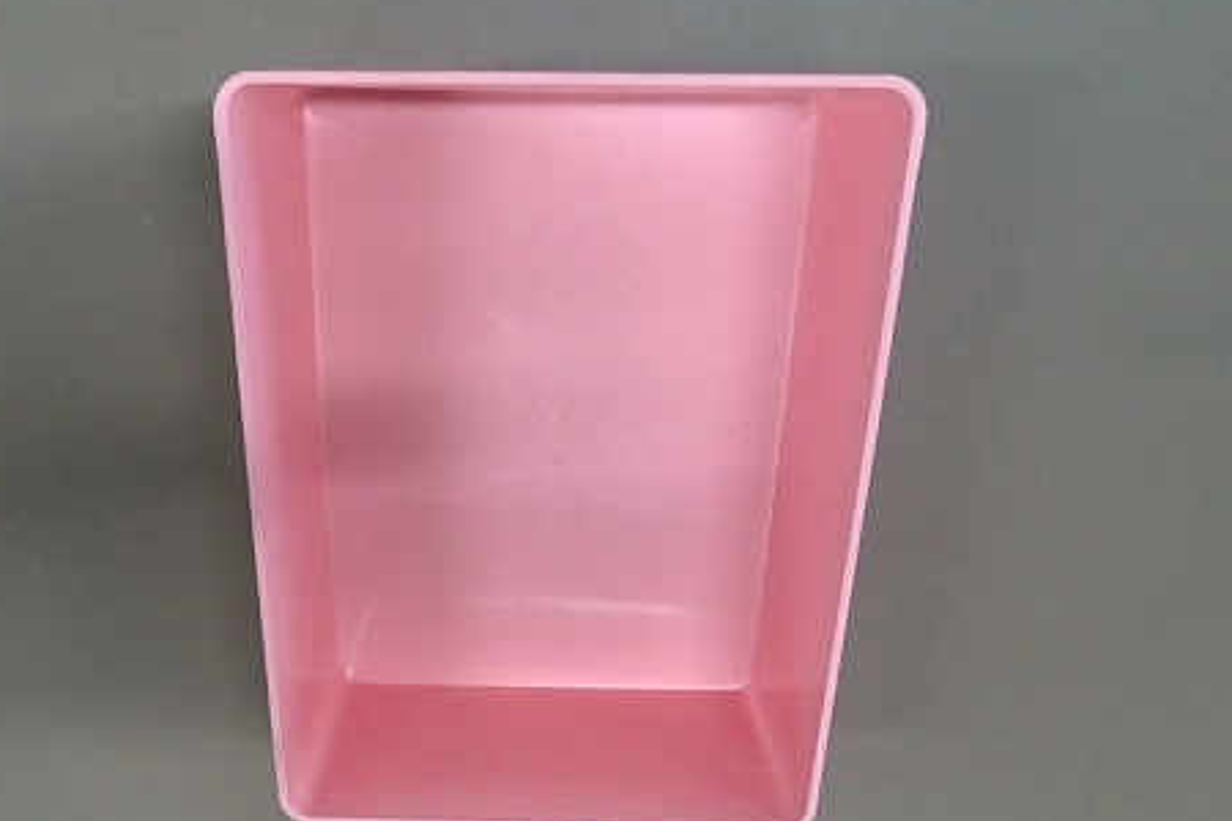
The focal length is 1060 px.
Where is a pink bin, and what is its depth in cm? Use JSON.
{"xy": [562, 321], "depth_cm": 48.4}
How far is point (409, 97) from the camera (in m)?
0.445
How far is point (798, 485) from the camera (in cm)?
48.1
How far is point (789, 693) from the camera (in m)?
0.494
